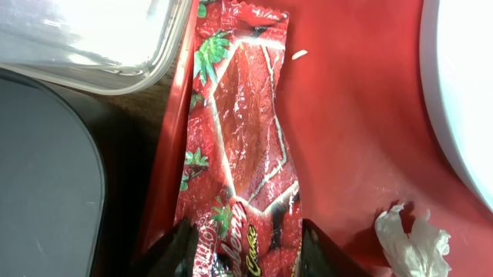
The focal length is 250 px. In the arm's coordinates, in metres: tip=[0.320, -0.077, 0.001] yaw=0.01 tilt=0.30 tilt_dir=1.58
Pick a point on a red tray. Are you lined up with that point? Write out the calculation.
Red tray: pixel (368, 157)
Going straight down, the gripper lands at: (244, 227)
Offset right in the image ≈ 0.049 m
Offset up in the image ≈ 0.026 m
Image right, in the arm's axes = (cos(yaw), sin(yaw)) = (cos(0.01), sin(0.01)) = (1.000, 0.010)
Image up, in the arm's axes = (-sin(yaw), cos(yaw)) = (-0.010, 1.000)
Move = offset right × image right + offset up × image up = 0.049 × (1.000, 0.010) + 0.026 × (-0.010, 1.000) = (0.049, 0.026) m
Target = tip + move = (0.320, -0.077) + (0.049, 0.026) = (0.369, -0.051) m
Length of the move = √(0.049² + 0.026²) = 0.055 m
Lined up (within 0.02 m)? 0.055 ≥ 0.02, so no
